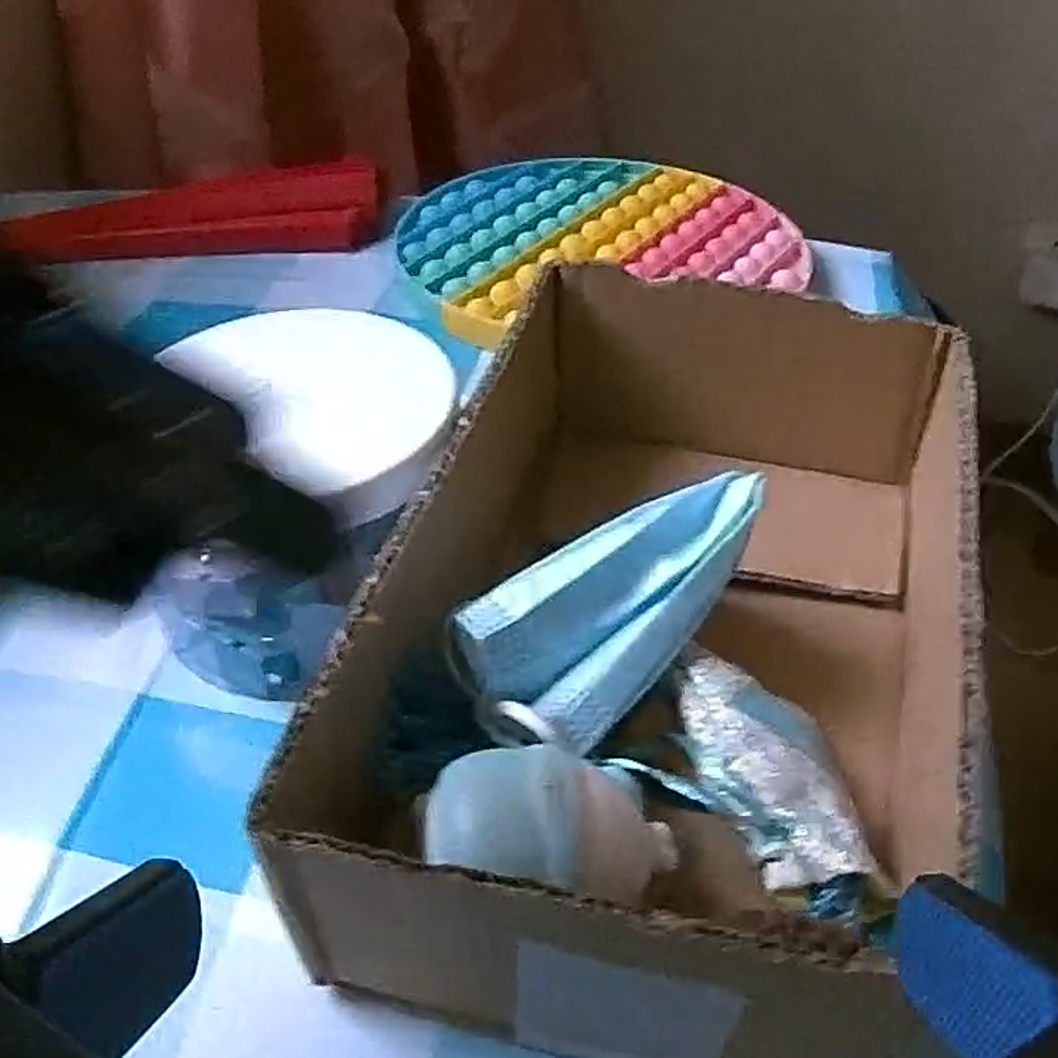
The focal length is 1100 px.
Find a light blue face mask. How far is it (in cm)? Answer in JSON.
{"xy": [561, 647], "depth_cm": 26.2}
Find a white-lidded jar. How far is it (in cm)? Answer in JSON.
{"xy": [348, 400], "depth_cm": 28.8}
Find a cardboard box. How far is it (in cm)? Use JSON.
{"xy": [619, 394], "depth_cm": 36.8}
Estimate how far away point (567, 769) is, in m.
0.221
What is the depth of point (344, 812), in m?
0.238
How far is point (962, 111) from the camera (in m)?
1.051
